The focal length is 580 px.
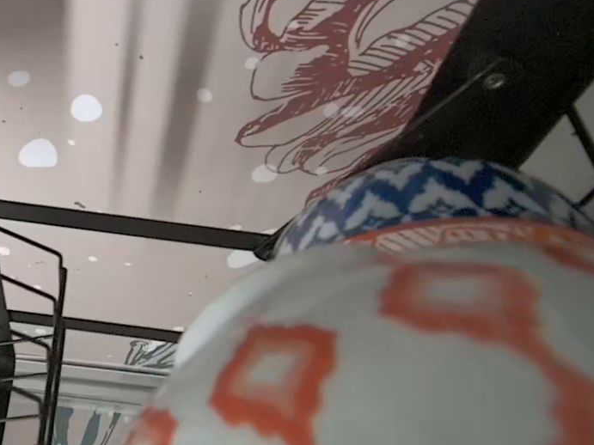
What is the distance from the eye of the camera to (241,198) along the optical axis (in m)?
0.48

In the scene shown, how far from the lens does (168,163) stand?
1.437 ft

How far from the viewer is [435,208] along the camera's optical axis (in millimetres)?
190

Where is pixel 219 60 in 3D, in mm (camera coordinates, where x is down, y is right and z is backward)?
(-96, -50, -376)

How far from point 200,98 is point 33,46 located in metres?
0.12

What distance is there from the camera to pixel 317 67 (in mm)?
390

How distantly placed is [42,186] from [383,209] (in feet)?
1.11

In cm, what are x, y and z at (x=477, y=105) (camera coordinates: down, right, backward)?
(-3.8, 5.6, -23.5)

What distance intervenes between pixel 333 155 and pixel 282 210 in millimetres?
65

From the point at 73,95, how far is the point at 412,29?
210mm

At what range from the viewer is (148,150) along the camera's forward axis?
1.403ft

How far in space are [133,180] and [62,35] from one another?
0.13m

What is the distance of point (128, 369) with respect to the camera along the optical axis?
68.6 cm

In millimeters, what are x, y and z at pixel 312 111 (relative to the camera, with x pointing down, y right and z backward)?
(-69, 5, -416)

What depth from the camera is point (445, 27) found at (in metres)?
0.38

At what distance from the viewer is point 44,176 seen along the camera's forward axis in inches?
17.02

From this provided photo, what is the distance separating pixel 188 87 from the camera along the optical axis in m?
0.39
